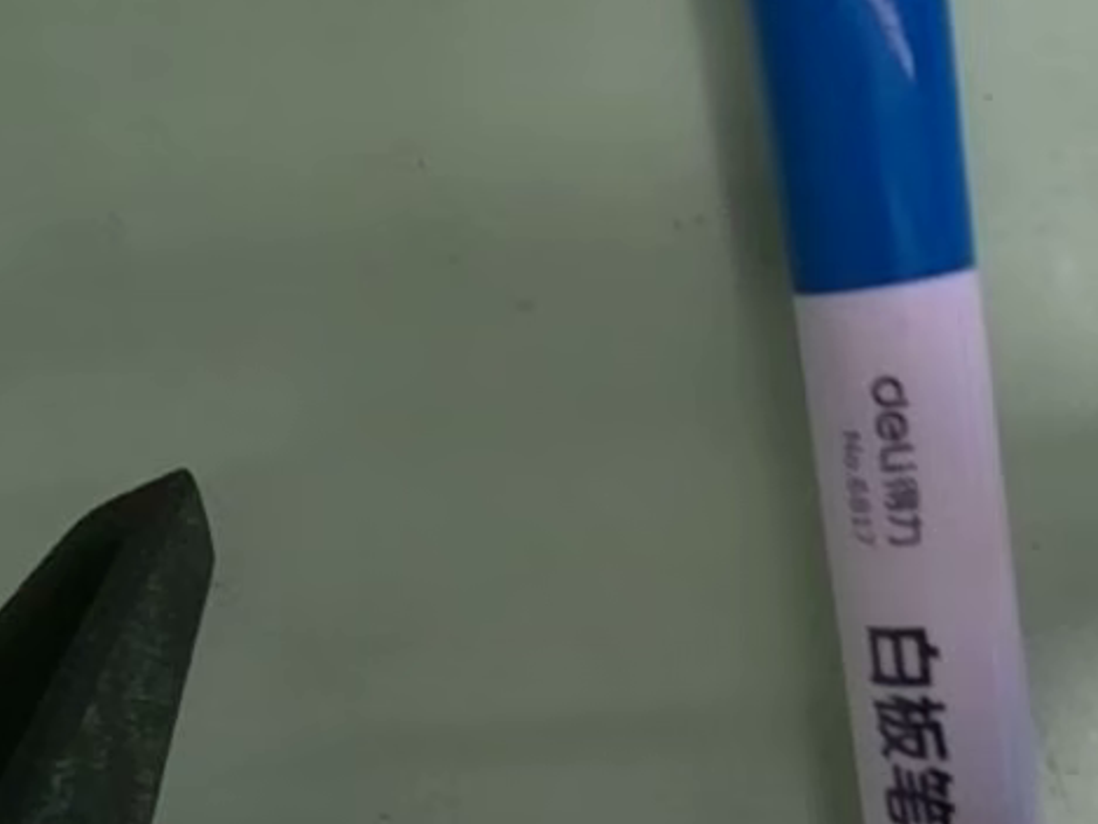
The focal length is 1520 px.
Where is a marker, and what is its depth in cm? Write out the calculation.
Position in the image: (916, 546)
Endpoints: (832, 584), (1011, 563)
Size in pixels = sqrt((1011 - 832)^2 + (584 - 563)^2) = 180 px
Real size ≈ 1.5 cm
Depth = focal length * real size / size in pixels = 1520 * 1.5 / 180 = 12.7 cm
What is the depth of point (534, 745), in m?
0.149
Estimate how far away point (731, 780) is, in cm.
15.0
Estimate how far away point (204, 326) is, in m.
0.139
